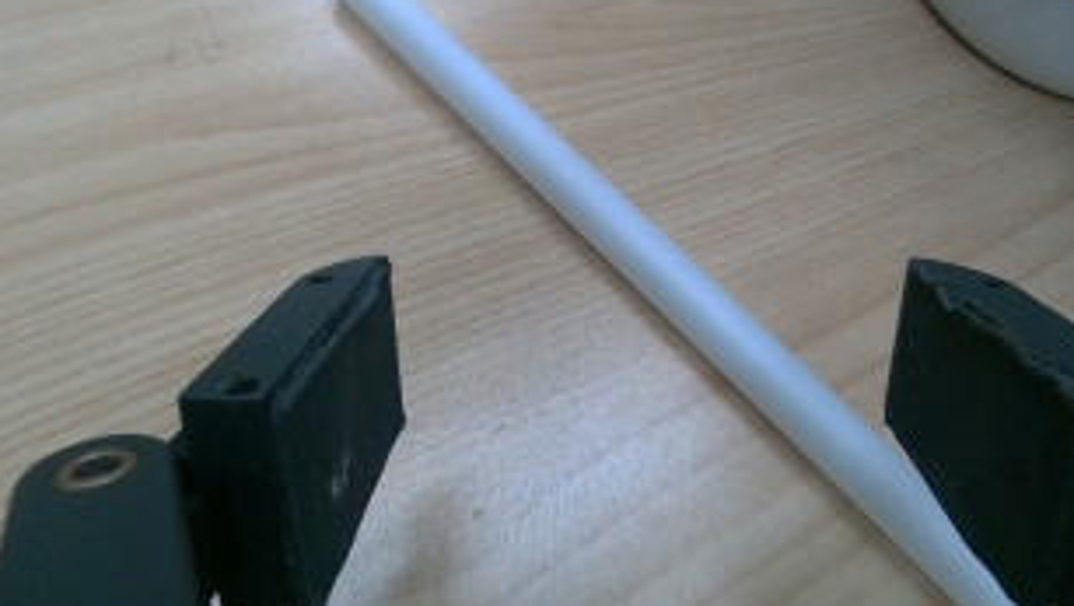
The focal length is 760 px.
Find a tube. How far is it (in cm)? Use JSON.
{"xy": [680, 274], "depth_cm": 15.1}
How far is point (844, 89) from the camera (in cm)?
19.1
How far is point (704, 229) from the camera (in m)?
0.166
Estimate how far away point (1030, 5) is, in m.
0.181
